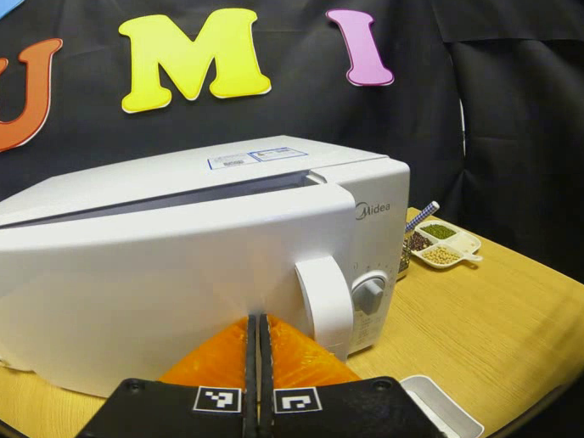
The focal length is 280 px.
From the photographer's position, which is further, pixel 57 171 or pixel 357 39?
pixel 357 39

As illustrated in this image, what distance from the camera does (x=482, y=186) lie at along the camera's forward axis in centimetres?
74.8

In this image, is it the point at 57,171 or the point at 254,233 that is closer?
the point at 254,233

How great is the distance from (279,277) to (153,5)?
28.62 inches

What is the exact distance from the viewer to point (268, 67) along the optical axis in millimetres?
559

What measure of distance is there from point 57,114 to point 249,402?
0.666 metres

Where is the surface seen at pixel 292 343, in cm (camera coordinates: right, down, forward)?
(0.2, 6.7, 11.6)

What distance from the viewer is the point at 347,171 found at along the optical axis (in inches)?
6.52

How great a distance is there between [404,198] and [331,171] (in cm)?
6.0

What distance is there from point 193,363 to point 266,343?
0.117 feet

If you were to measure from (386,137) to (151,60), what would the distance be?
2.144ft

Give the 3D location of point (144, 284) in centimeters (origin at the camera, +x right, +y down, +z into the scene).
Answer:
(-7.3, 3.9, 11.8)

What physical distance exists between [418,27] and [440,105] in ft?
1.043

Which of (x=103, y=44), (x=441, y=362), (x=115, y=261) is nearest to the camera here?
(x=115, y=261)

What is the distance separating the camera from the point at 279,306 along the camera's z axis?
0.150 m

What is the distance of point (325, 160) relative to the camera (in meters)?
0.195

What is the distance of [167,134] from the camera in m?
0.518

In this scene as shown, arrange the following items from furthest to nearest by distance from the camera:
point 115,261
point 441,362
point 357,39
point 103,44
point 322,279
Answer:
1. point 357,39
2. point 103,44
3. point 441,362
4. point 322,279
5. point 115,261

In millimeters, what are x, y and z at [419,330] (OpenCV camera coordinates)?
(167, 164, 295)

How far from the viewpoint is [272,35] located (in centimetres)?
53.2

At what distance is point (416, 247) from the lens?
0.461m

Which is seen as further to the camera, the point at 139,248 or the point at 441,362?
the point at 441,362

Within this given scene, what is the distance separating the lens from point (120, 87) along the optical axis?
0.435 meters
